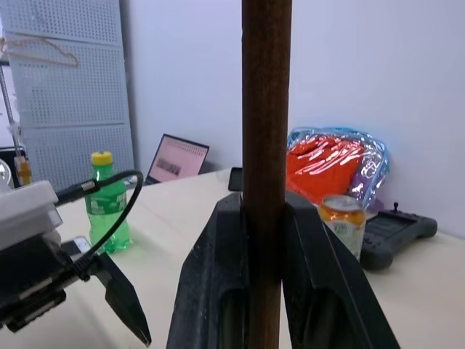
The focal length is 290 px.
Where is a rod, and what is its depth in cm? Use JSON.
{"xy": [265, 17], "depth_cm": 6.7}
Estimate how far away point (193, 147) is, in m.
1.068
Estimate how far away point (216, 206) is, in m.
0.083
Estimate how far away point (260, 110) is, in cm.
7.2
